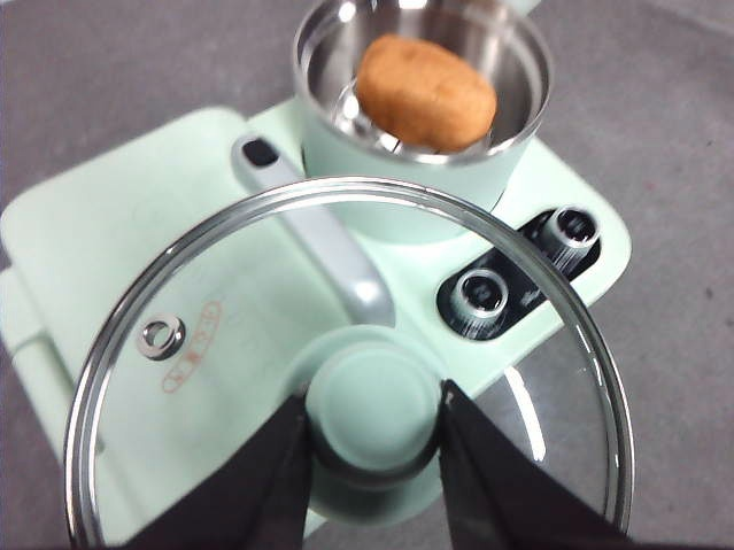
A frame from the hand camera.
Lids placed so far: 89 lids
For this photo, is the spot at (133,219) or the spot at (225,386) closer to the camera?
The spot at (225,386)
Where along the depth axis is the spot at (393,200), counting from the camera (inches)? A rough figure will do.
7 inches
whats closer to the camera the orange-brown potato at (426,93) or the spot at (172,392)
The spot at (172,392)
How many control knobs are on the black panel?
Two
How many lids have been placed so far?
So far, 89 lids have been placed.
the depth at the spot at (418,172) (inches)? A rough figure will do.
11 inches
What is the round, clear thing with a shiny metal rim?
A glass lid
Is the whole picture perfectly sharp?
No, the picture looks a bit soft, especially around the gripper at the bottom.
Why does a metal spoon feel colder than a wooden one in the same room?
Metal conducts heat away from your hand faster than wood does.
